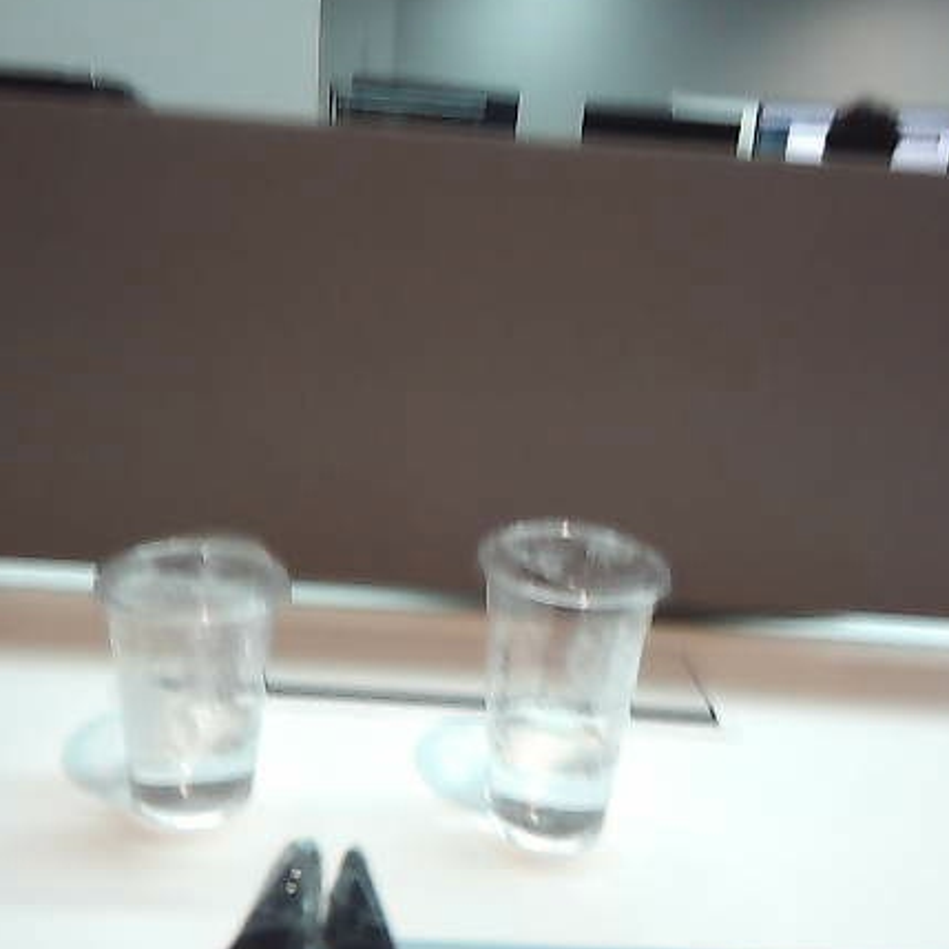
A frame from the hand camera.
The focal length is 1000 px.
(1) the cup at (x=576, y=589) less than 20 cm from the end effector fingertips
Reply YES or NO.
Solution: NO
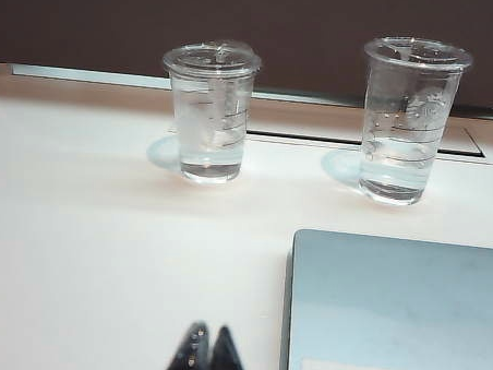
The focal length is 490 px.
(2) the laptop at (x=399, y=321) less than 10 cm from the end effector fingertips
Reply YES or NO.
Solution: NO
